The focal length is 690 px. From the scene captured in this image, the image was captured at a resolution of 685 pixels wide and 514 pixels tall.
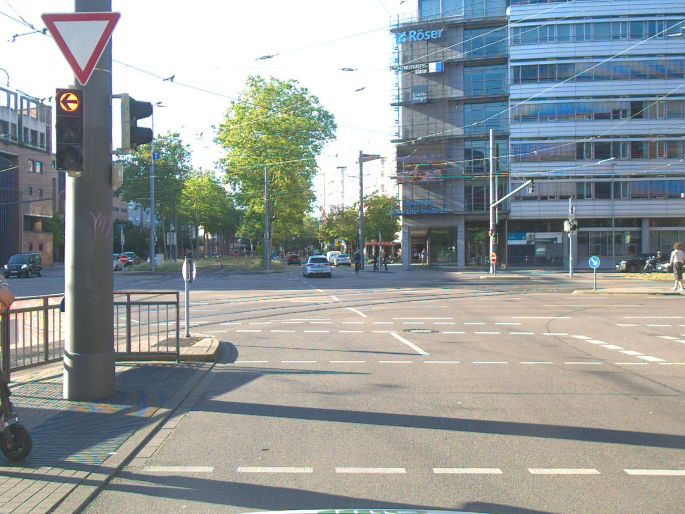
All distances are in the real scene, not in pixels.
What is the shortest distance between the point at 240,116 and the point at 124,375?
5899 centimetres

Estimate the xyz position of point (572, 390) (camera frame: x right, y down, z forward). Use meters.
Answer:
(2.69, 1.48, 8.12)

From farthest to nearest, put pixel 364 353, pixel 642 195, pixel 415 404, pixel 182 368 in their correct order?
pixel 642 195 > pixel 364 353 > pixel 182 368 > pixel 415 404

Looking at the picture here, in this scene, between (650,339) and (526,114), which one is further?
(526,114)

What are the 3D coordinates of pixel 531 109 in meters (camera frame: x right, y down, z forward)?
(16.47, -12.24, 60.37)

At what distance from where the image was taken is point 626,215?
59.5 metres

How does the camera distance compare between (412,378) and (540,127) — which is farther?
(540,127)

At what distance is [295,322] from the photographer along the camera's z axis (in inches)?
624

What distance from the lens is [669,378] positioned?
895 cm

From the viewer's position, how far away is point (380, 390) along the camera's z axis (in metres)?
7.98

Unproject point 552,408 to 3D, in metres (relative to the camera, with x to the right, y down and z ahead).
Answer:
(2.16, 1.48, 7.11)

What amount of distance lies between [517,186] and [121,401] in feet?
186

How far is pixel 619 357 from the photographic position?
429 inches

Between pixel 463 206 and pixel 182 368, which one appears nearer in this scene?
pixel 182 368

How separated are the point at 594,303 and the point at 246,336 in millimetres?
12381

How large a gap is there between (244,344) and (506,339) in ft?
16.0

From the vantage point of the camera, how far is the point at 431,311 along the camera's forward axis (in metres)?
18.5

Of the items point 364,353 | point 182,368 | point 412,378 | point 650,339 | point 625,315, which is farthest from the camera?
point 625,315

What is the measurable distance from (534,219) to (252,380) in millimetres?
57149

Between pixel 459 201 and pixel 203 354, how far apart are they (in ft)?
180

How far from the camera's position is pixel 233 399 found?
7.45m

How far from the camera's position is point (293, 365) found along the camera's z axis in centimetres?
970

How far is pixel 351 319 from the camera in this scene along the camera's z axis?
1657cm
